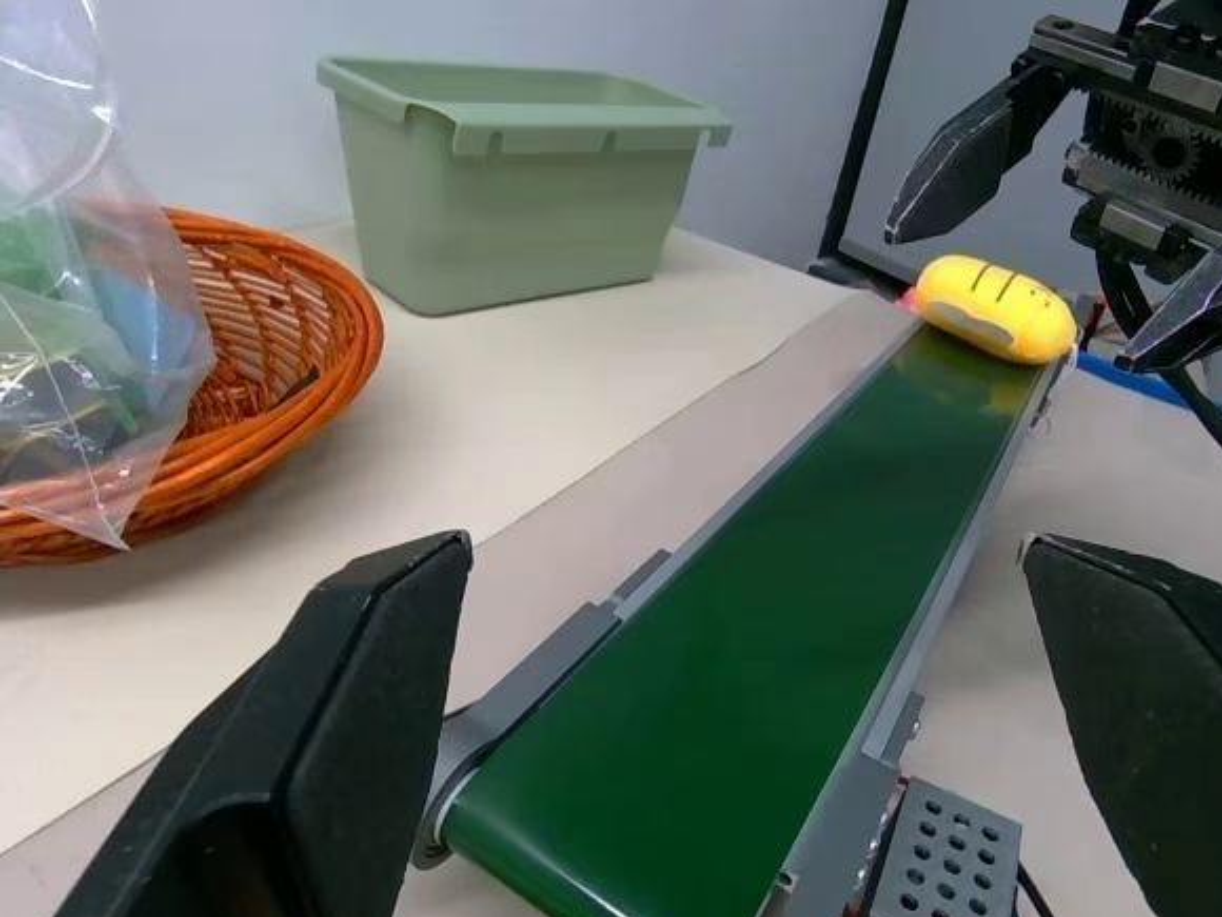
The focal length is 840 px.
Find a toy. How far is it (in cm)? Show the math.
Location: (997, 308)
Endpoints: (977, 347), (1013, 271)
Span in pixels = √((1013 - 977)² + (347 - 271)²) = 84 px
Actual span ≈ 5.2 cm
Distance from the camera = focal length × actual span / span in pixels = 840 × 5.2 / 84 = 52.0 cm
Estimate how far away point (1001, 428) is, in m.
0.416
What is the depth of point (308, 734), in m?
0.061
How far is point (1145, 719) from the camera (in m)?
0.078
